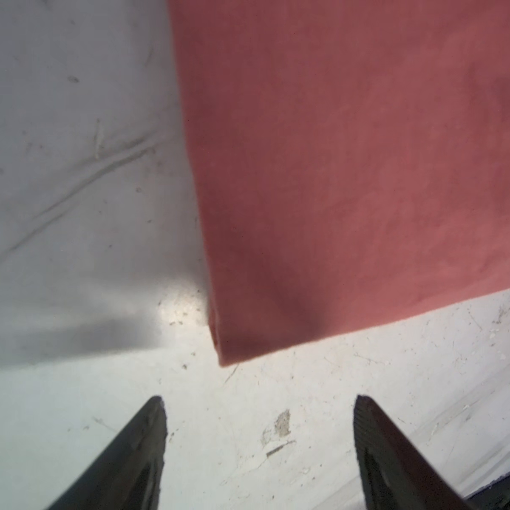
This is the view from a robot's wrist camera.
**The red cloth at pixel (x=425, y=147), left of the hand or right of it? Answer in JSON.**
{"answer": "right"}

**how far is the hand from the marble at the finger tips
Report lengths in cm. Answer in JSON.**
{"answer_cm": 8.5}

**How much further along its pointing direction must the tool tip go to reach the level of the red cloth at pixel (x=425, y=147), in cm? Answer in JSON.**
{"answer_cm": 4.1}

**How far is the red cloth at pixel (x=425, y=147) from the tool's pointing line, up or down, in the wrist camera image, in cm? Answer in JSON. Count up as positive.**
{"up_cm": 7.4}

